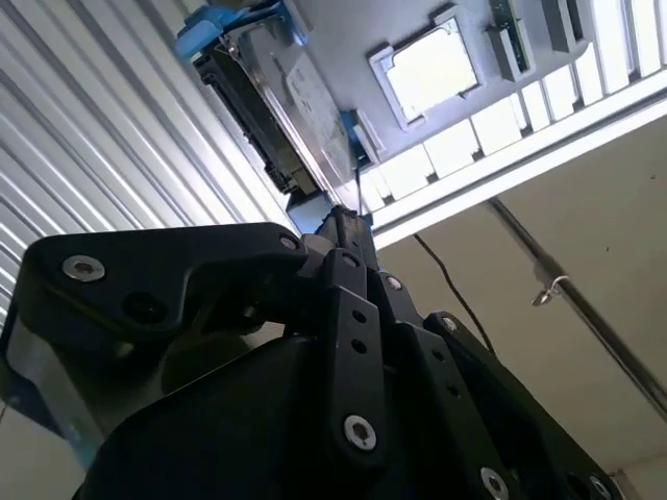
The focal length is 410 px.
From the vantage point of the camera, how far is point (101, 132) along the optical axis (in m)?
0.317

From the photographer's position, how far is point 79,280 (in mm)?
69

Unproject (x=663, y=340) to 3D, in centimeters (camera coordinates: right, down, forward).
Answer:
(123.0, 34.1, 151.5)

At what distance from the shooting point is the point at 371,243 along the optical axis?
0.493 ft

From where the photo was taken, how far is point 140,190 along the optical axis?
1.127ft

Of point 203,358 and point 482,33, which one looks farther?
point 482,33

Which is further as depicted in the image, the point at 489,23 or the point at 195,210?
the point at 195,210

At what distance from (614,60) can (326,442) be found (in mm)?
346

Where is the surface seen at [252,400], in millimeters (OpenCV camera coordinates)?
(-14, 26, 71)

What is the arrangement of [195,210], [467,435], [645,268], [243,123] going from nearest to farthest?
[467,435], [243,123], [195,210], [645,268]

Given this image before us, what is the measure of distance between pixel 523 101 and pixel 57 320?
0.327 meters

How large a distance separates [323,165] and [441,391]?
0.394 feet

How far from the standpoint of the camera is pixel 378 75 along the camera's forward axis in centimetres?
28.3

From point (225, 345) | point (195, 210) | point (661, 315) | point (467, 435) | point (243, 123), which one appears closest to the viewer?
point (467, 435)

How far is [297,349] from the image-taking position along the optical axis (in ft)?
0.285

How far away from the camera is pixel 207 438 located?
0.201 feet

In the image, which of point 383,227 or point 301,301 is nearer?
point 301,301

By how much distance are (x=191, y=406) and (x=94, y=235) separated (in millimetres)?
40

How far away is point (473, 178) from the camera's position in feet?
1.111

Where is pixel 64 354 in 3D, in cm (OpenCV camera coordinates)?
(-4.4, 1.8, 6.8)

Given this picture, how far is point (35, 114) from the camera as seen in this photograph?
0.309 m

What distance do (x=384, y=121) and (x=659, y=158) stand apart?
1.262 meters

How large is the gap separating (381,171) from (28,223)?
1.024 feet
